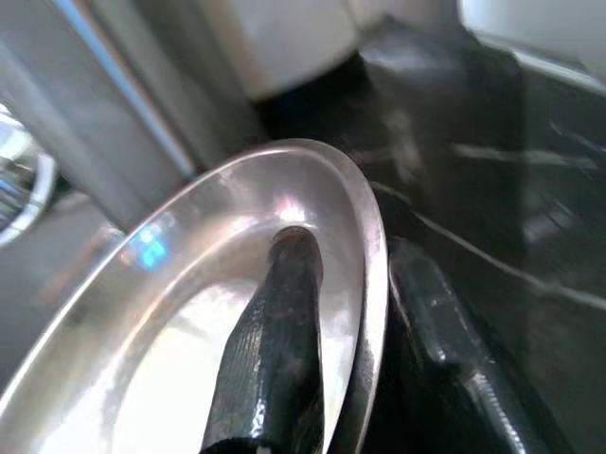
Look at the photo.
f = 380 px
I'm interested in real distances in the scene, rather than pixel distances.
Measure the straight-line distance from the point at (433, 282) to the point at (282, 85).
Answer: 0.275 m
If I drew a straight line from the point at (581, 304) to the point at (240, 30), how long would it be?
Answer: 0.278 m
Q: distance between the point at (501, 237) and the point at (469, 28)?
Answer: 0.299 m
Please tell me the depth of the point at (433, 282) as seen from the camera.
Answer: 0.073 m
